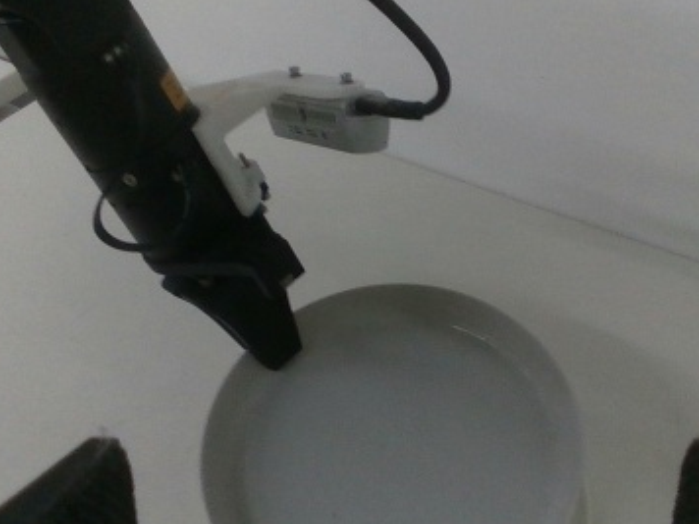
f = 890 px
Query: Need depth of the grey bowl at (395, 458) from the camera. I need it in mm.
Result: 427 millimetres.
Query: What depth does the camera see the surface at (611, 417) at? I need it in mm.
Result: 534 millimetres.
Query: How far into the scene is the surface at (643, 146), counting from the camera? I need it in mm.
Result: 601 millimetres.
Query: Work out how much farther the surface at (4, 209) lies from the camera than the surface at (538, 40) does. I need it in mm.
Result: 111 millimetres.
Query: How far is the surface at (161, 18) from where the picture was taken? I need it in mm.
Result: 797 millimetres.
